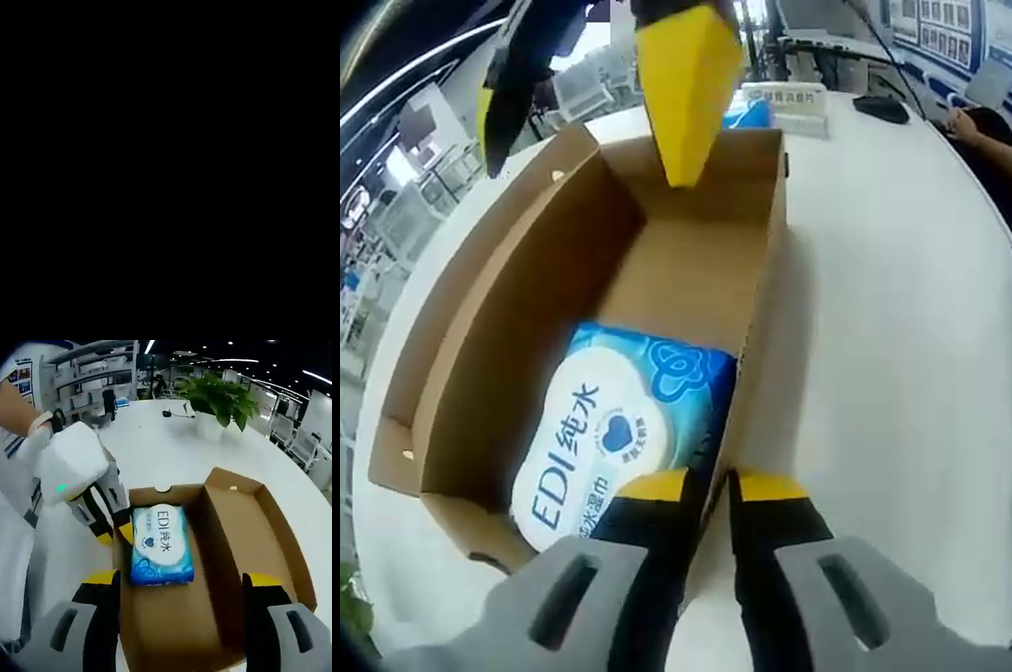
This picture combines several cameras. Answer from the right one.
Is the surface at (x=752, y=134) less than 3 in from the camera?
no
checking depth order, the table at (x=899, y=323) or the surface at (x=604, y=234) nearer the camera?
The table at (x=899, y=323) is nearer.
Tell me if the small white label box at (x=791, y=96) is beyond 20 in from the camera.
no
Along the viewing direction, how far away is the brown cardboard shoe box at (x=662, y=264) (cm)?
Around 24.3 cm.
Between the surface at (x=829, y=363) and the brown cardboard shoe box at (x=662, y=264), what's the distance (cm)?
Just about 15.2 cm.
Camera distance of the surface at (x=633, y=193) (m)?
Close to 0.250 m.
